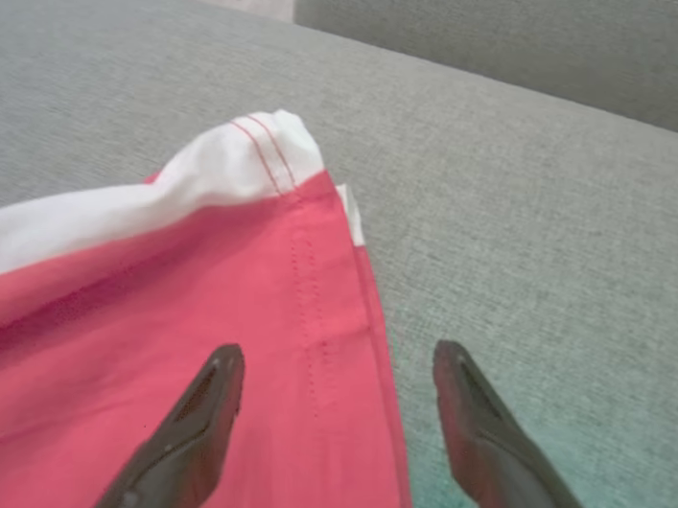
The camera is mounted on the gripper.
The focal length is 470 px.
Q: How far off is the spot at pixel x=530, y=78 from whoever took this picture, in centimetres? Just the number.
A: 33.8
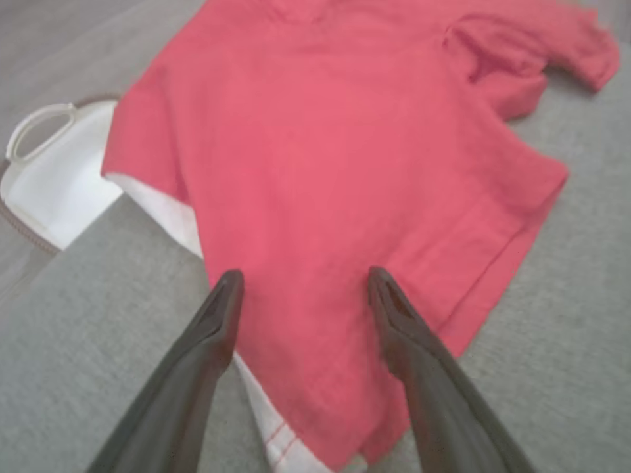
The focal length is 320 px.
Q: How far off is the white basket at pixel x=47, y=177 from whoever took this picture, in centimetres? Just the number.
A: 43.5
